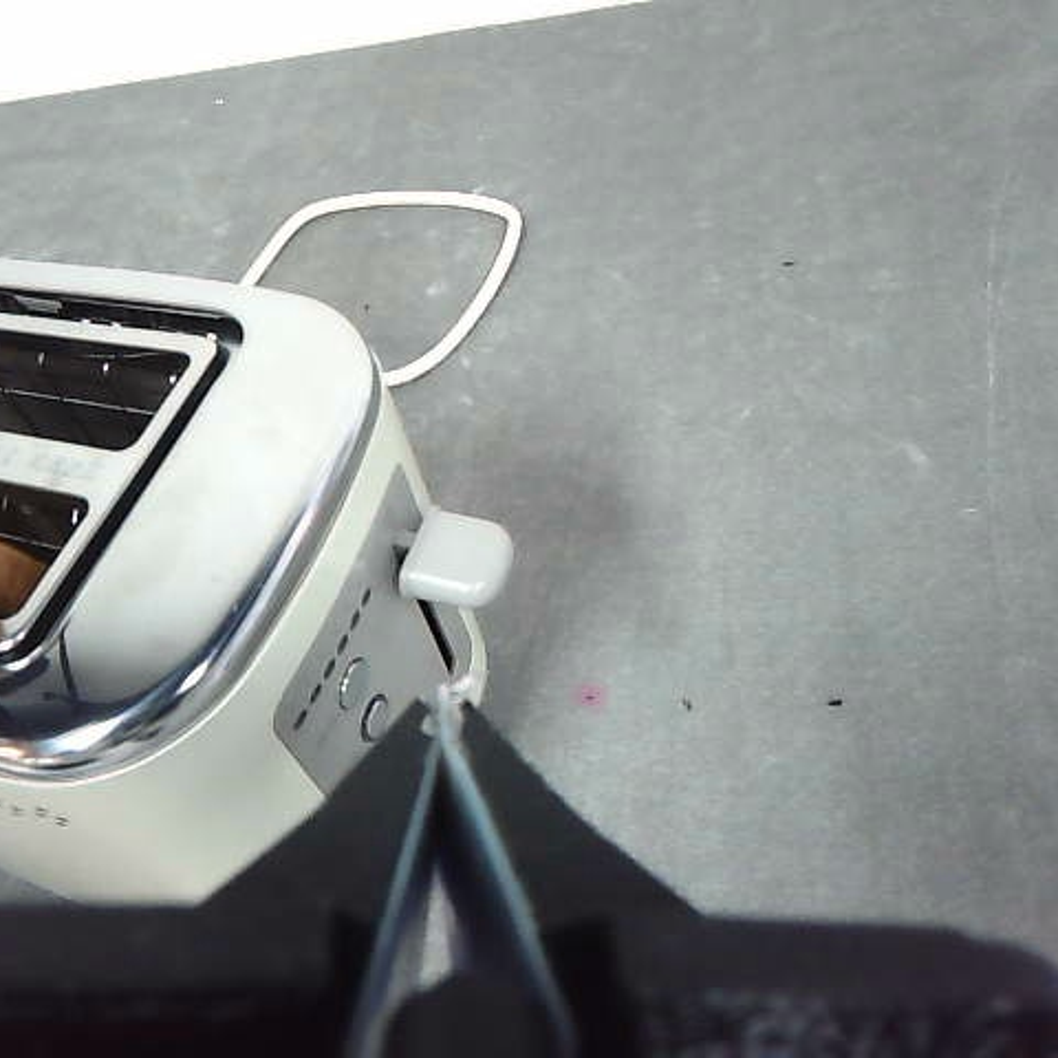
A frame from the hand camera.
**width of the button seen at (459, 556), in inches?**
1.1in, roughly.

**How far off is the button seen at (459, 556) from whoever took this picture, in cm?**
Around 28.1cm.

